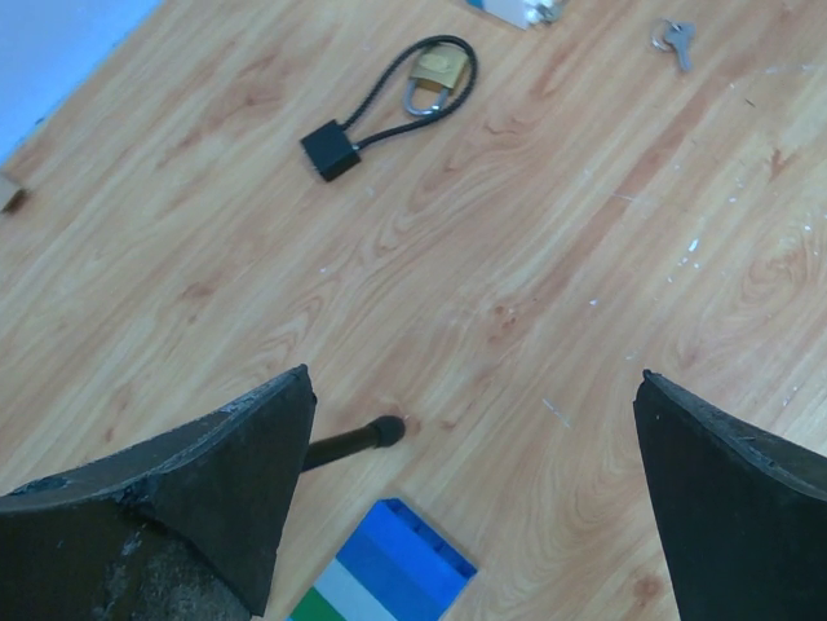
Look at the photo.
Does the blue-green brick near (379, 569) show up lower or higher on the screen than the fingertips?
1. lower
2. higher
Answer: 1. lower
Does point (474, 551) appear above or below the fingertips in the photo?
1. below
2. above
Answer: 1. below
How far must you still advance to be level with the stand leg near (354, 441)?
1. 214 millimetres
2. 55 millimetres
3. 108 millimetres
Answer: 2. 55 millimetres
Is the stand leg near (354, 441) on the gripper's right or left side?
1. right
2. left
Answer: 2. left
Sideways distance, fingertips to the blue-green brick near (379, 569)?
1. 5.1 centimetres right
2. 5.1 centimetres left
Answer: 2. 5.1 centimetres left
